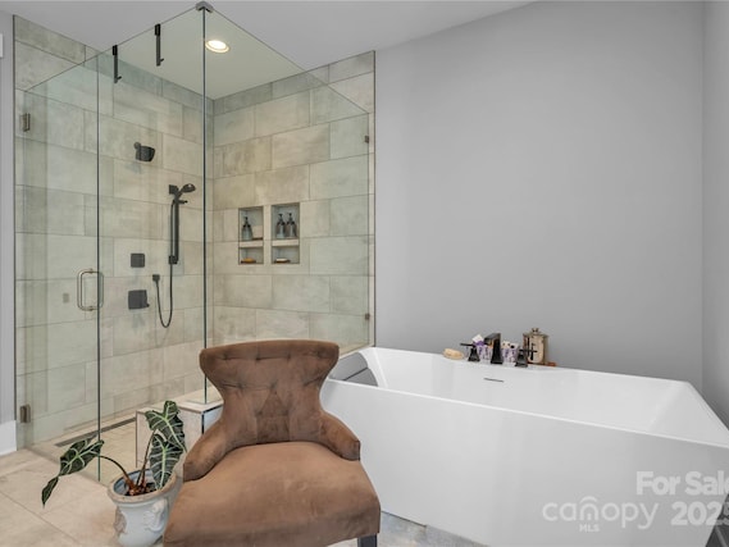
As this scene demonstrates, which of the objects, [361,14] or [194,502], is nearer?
[194,502]

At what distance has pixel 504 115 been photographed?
2.58 m

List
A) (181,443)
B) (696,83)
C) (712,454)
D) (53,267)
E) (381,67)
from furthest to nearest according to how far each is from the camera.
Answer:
(381,67), (53,267), (696,83), (181,443), (712,454)

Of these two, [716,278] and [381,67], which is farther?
[381,67]

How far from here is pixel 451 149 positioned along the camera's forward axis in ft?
9.04

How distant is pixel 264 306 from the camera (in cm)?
249

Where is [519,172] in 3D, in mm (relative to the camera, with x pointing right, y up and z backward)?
(973, 637, -2538)

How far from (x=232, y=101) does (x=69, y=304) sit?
5.27 feet

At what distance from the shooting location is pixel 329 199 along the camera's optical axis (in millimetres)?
2774

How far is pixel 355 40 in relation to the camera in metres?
2.88

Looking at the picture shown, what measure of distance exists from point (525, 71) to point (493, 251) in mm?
1134

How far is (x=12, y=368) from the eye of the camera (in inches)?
99.6

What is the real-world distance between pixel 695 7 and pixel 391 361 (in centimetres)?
253

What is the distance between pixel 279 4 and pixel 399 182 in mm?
1346

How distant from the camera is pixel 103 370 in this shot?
7.18 feet

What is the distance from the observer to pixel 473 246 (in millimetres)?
2693

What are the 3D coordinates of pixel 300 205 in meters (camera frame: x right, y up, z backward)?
(-0.42, 0.45, -2.63)

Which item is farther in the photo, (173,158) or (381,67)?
(381,67)

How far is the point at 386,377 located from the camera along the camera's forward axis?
2588 mm

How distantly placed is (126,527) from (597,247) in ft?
8.89

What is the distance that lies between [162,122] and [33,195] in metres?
1.23

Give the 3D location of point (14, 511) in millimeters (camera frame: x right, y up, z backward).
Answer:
(-1692, -1152, -1916)

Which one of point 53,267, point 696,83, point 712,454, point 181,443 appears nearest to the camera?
point 712,454
